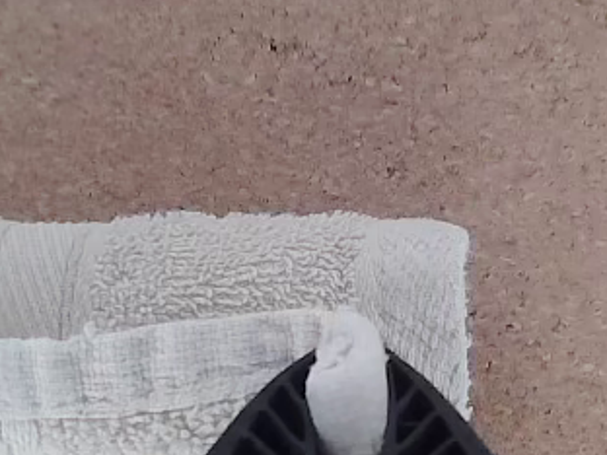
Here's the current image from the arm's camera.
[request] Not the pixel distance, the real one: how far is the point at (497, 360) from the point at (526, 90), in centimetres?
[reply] 5.5 centimetres.
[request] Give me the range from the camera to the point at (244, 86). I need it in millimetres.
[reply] 218 millimetres.
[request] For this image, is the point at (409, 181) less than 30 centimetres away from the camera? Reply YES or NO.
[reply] YES.
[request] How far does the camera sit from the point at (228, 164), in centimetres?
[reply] 21.4 centimetres.
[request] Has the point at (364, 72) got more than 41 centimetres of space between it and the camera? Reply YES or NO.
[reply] NO.
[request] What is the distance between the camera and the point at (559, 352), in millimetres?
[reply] 202 millimetres.
